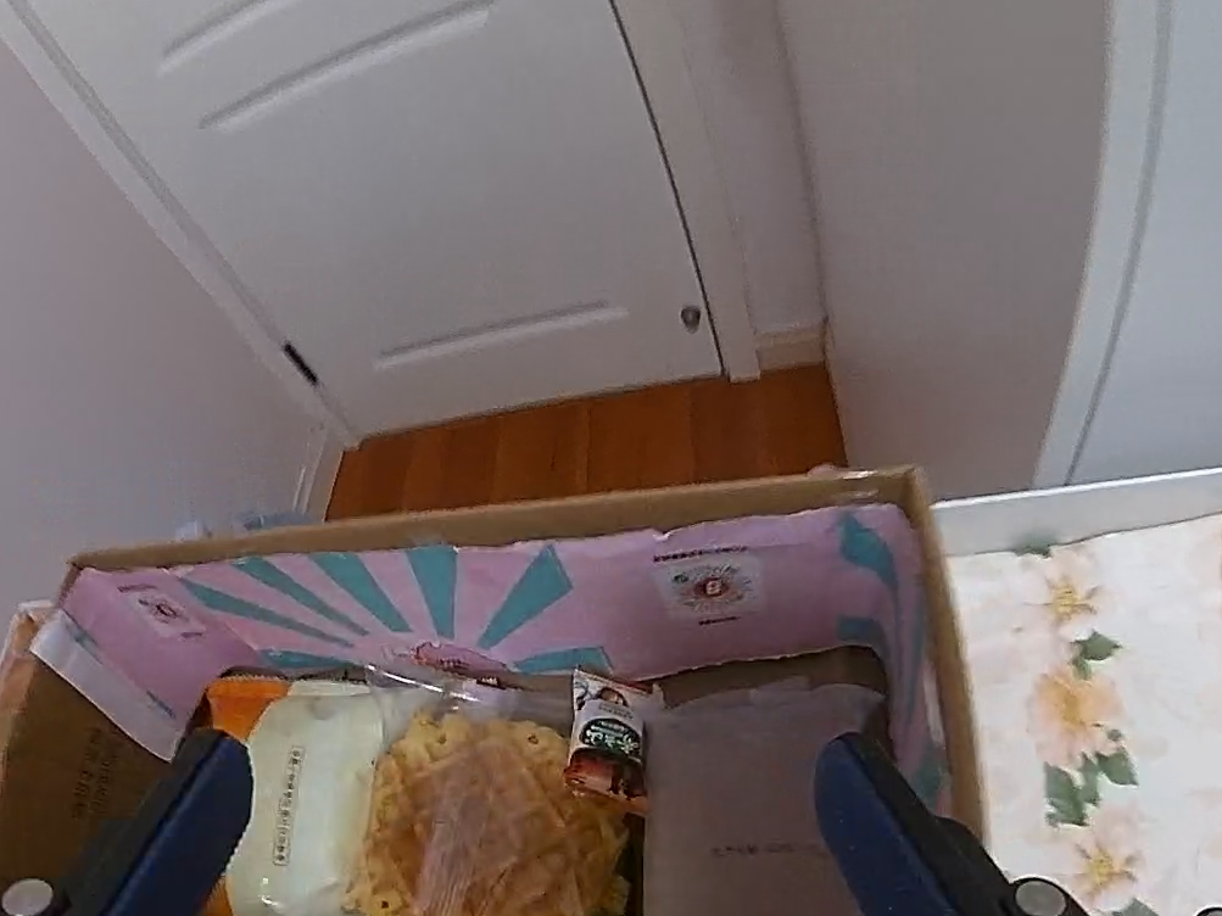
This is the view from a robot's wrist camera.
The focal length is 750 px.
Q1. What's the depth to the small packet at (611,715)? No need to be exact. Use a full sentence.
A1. The image puts the small packet at (611,715) at a depth of 23cm.

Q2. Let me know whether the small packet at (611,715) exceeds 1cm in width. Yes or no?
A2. Yes.

